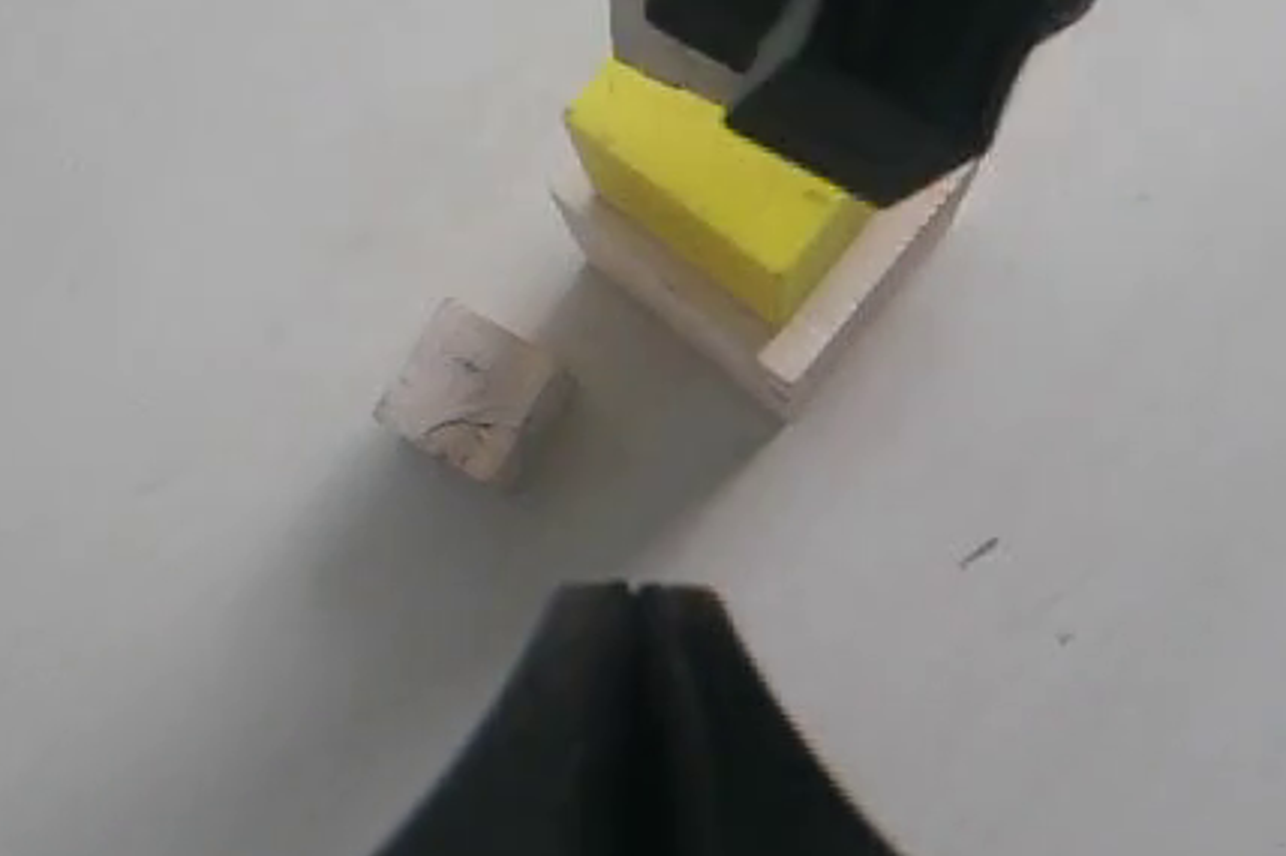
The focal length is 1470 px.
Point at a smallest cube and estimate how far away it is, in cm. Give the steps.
Location: (479, 391)
Opposite edges: (412, 358), (542, 434)
Span in the image = √((542 − 412)² + (434 − 358)²) = 151 px
Real span ≈ 4.2 cm
Depth = focal length × real span ÷ span in the image = 1470 × 4.2 ÷ 151 = 40.9 cm
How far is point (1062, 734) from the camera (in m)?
0.41
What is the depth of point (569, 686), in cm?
9.7
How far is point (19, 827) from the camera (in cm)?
43.3
